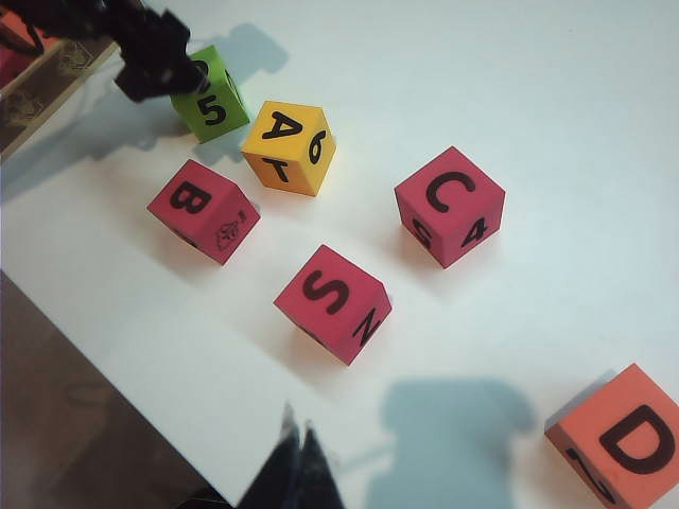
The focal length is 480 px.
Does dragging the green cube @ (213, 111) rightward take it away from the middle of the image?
no
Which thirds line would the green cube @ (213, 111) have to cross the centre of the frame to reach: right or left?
right
